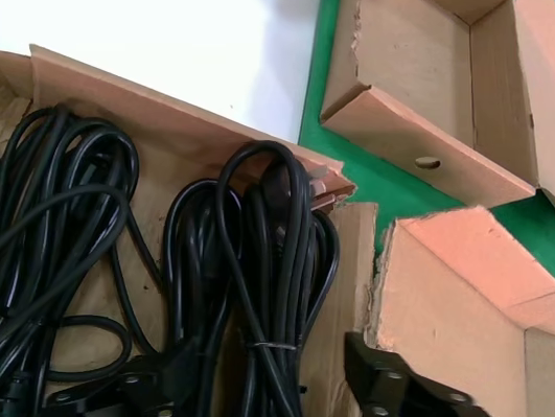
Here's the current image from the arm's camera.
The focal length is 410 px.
- pixel (542, 41) to pixel (142, 162) dist (cm): 47.7
- pixel (23, 321) to pixel (446, 13) dist (cm): 48.5
- pixel (496, 347) to pixel (422, 23) dist (cm): 31.4
- depth at pixel (422, 23) (cm): 41.9
- camera depth of pixel (143, 51) (cm): 27.4
- lens-to-pixel (542, 41) distance (cm): 46.9
- pixel (446, 13) depth from viewpoint (cm): 44.9
